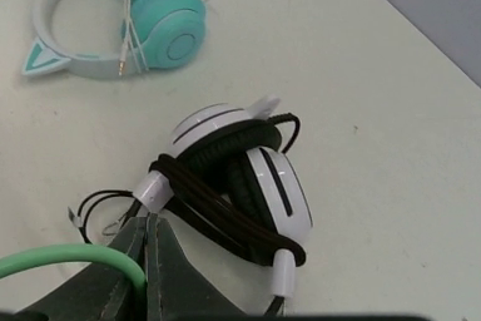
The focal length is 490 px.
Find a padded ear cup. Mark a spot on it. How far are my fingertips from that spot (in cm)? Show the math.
Where the fingertips would meet: pixel (147, 229), depth ≈ 14.9 cm
Padded ear cup: pixel (211, 153), depth ≈ 37.9 cm
Forward = object depth − fingertip depth = 37.9 − 14.9 = 23.0 cm
Right of the fingertips ≈ 3.9 cm
Down from the fingertips ≈ -3.2 cm
Distance = √(forward² + right² + down²) = √(23.0² + 3.9² + (-3.2)²) = 23.5 cm
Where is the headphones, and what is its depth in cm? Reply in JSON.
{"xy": [163, 29], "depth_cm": 47.2}
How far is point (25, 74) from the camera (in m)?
0.49
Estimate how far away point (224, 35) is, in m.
0.56
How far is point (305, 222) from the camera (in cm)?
37.6
